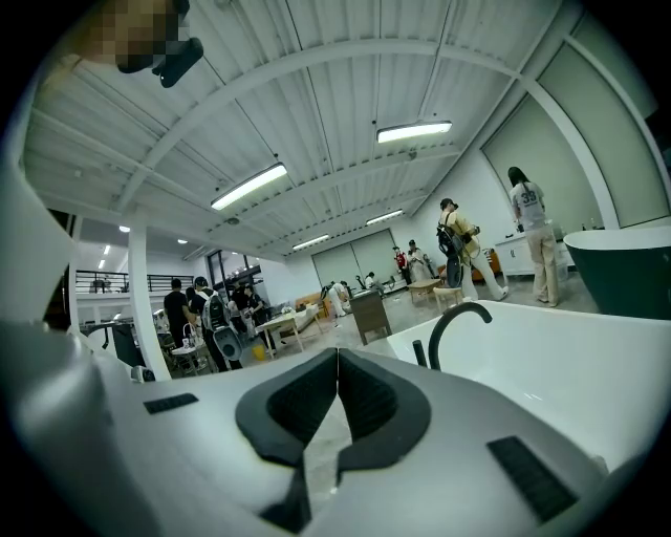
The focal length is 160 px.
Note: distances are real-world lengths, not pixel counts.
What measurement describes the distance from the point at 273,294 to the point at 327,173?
4.025 meters

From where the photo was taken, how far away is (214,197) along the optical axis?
2.047m

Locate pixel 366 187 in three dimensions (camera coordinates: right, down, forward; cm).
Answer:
(65.1, -193.1, 341.1)

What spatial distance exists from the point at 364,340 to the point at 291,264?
359.2 centimetres

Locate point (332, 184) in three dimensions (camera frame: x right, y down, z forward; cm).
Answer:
(-9.6, -151.8, 258.9)

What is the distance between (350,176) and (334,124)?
99.7 centimetres

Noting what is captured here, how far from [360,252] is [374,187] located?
2042mm

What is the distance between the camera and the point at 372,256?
492.0cm

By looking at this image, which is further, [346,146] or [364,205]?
[364,205]

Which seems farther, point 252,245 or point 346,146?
point 252,245

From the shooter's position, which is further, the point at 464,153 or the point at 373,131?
the point at 464,153

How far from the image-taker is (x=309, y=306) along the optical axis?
11.175ft

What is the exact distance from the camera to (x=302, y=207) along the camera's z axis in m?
3.439

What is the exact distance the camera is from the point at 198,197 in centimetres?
185.6

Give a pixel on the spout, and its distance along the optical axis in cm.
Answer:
(468, 306), 30.8 cm

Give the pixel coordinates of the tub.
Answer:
(556,367)

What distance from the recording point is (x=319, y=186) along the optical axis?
8.526ft

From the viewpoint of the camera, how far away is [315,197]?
10.547ft

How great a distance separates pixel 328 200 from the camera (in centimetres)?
352.4
